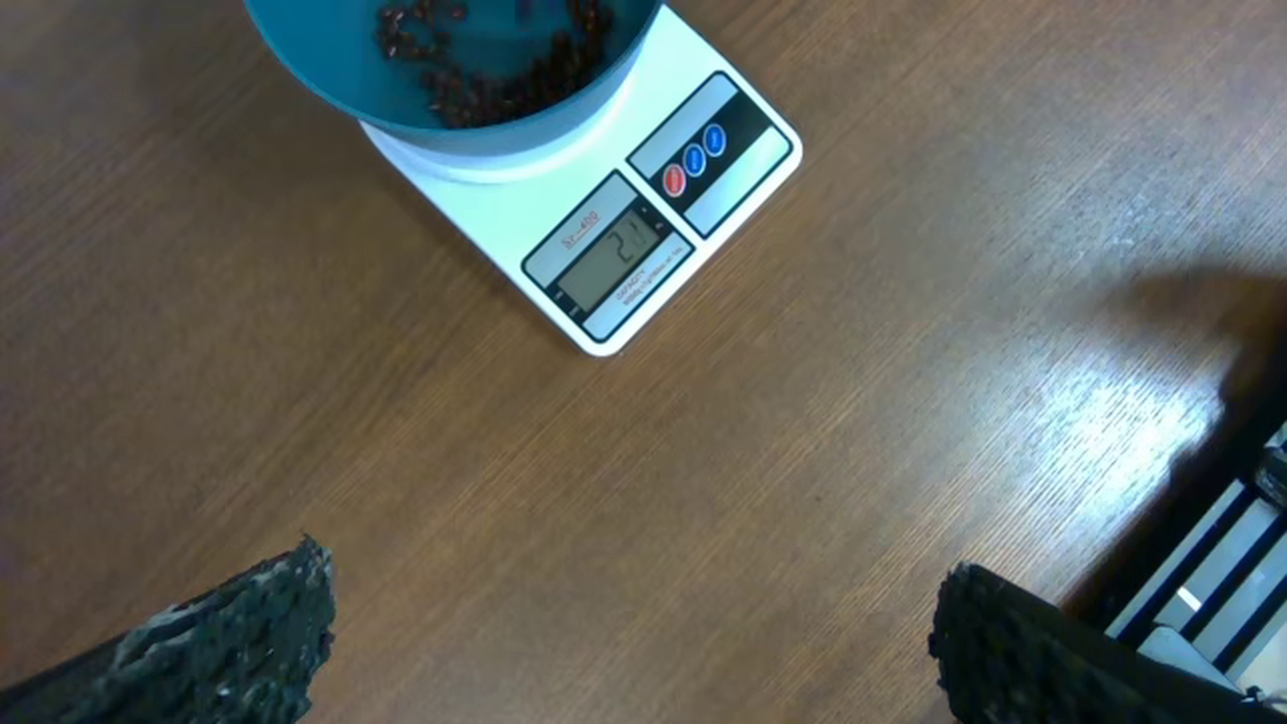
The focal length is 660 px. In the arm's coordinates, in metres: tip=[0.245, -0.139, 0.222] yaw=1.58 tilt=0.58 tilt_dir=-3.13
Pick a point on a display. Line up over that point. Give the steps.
Display: at (628, 242)
Spot straight below the gripper: (644, 488)
Offset right in the picture ≈ -0.009 m
Offset up in the picture ≈ 0.119 m
Picture right, in the arm's axes = (cos(yaw), sin(yaw)) = (cos(1.58), sin(1.58)) = (-0.009, 1.000)
Picture up, in the arm's axes = (-sin(yaw), cos(yaw)) = (-1.000, -0.009)
Move = offset right × picture right + offset up × picture up = -0.009 × (-0.009, 1.000) + 0.119 × (-1.000, -0.009) = (-0.119, -0.010) m
Target = tip + move = (0.245, -0.139) + (-0.119, -0.010) = (0.126, -0.149) m
Distance to move = √((-0.119)² + (-0.010)²) = 0.119 m
Lined up already (within 0.02 m)? 0.119 ≥ 0.02, so no
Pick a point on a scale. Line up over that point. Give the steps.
Scale: at (600, 212)
Spot straight below the gripper: (644, 488)
Offset right in the picture ≈ -0.023 m
Offset up in the picture ≈ 0.132 m
Picture right, in the arm's axes = (cos(yaw), sin(yaw)) = (cos(1.58), sin(1.58)) = (-0.009, 1.000)
Picture up, in the arm's axes = (-sin(yaw), cos(yaw)) = (-1.000, -0.009)
Move = offset right × picture right + offset up × picture up = -0.023 × (-0.009, 1.000) + 0.132 × (-1.000, -0.009) = (-0.132, -0.024) m
Target = tip + move = (0.245, -0.139) + (-0.132, -0.024) = (0.113, -0.163) m
Distance to move = √((-0.132)² + (-0.024)²) = 0.134 m
Lined up already (within 0.02 m)? 0.134 ≥ 0.02, so no
